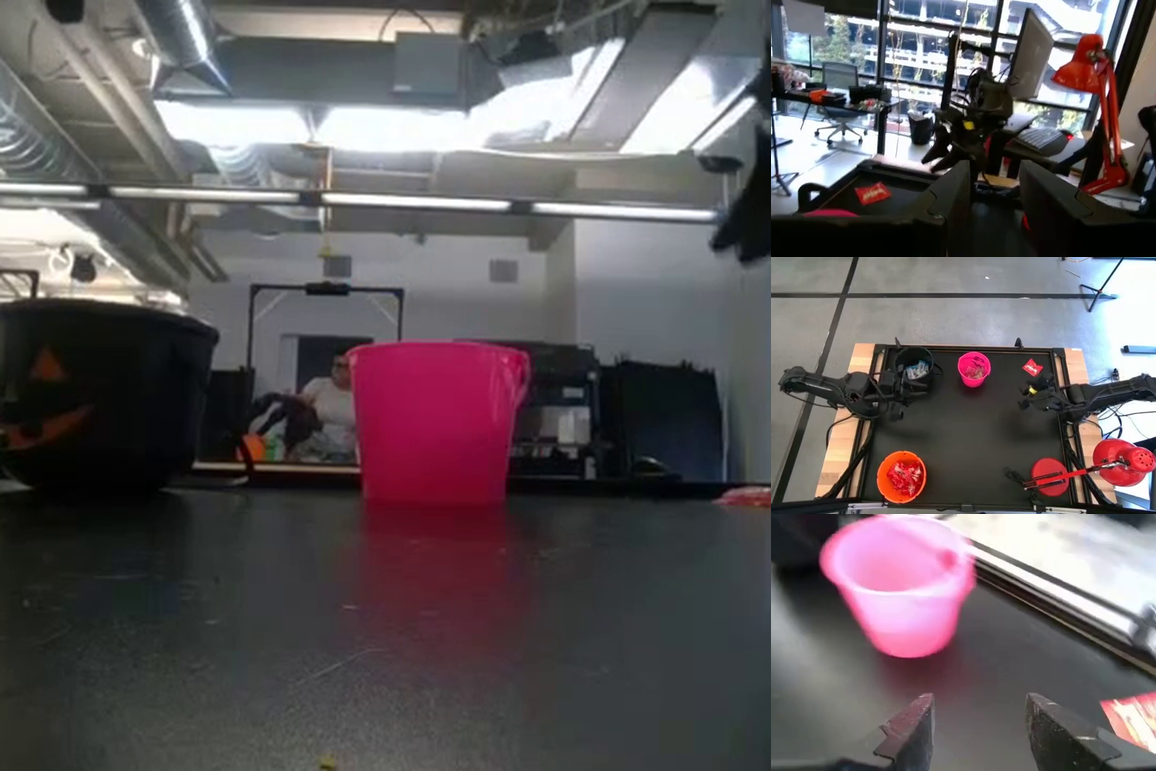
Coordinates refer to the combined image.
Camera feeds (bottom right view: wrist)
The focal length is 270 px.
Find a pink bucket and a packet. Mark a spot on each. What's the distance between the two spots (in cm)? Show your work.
Pink bucket: at (900, 583), depth ≈ 36.6 cm
Packet: at (1146, 725), depth ≈ 29.5 cm
Difference in the image plane ≈ 33.7 cm
Depth difference = 36.6 - 29.5 = 7.1 cm
Total distance = √(difference in the image plane² + depth difference²) = √(33.7² + 7.1²) = 34.4 cm
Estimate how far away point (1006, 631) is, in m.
0.38
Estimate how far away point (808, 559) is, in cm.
41.5
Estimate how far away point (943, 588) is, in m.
0.26
